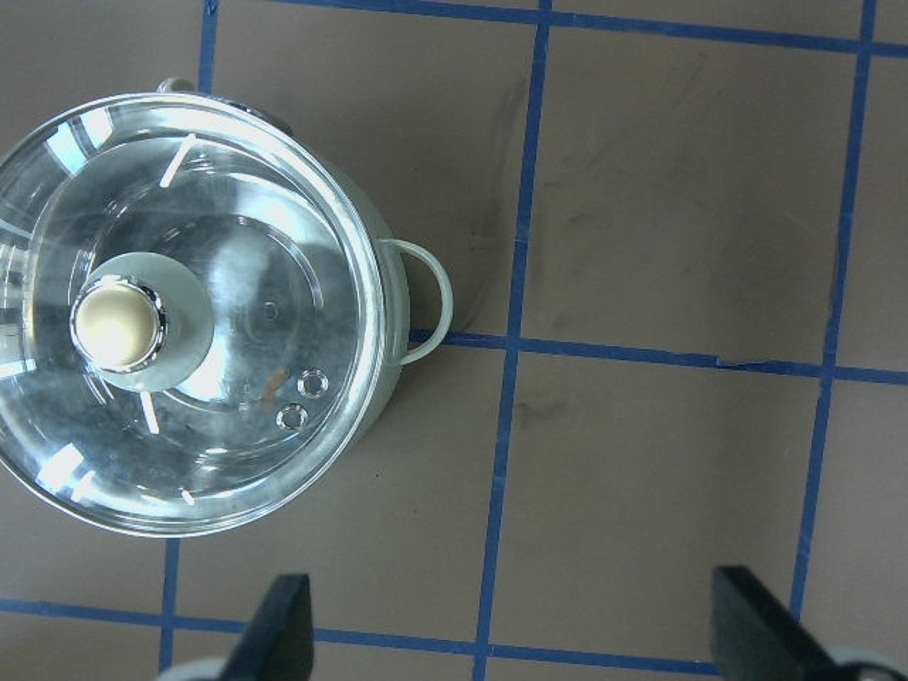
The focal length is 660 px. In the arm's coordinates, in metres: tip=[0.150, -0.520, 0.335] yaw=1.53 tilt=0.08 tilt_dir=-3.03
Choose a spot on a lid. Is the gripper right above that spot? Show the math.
Lid: pixel (193, 311)
Where the gripper would land: (480, 411)
Offset right in the image ≈ -0.142 m
Offset up in the image ≈ 0.072 m
Image right, in the arm's axes = (cos(yaw), sin(yaw)) = (cos(1.53), sin(1.53)) = (0.041, 0.999)
Image up, in the arm's axes = (-sin(yaw), cos(yaw)) = (-0.999, 0.041)
Move = offset right × image right + offset up × image up = -0.142 × (0.041, 0.999) + 0.072 × (-0.999, 0.041) = (-0.078, -0.139) m
Goal = tip + move = (0.150, -0.520) + (-0.078, -0.139) = (0.072, -0.659) m
Length of the move = √((-0.078)² + (-0.139)²) = 0.159 m
Lined up (within 0.02 m)? 0.159 ≥ 0.02, so no
